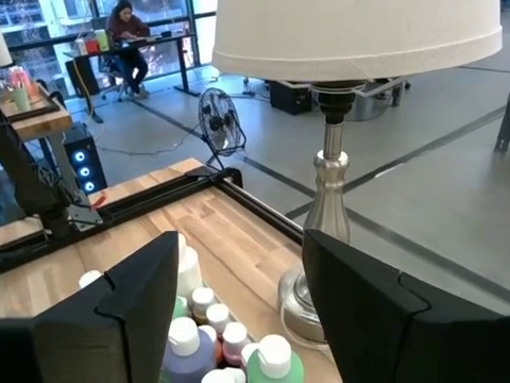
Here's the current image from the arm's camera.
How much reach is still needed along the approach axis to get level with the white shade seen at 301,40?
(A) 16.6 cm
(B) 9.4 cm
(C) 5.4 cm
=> (A) 16.6 cm
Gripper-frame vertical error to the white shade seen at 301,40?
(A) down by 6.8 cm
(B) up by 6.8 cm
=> (B) up by 6.8 cm
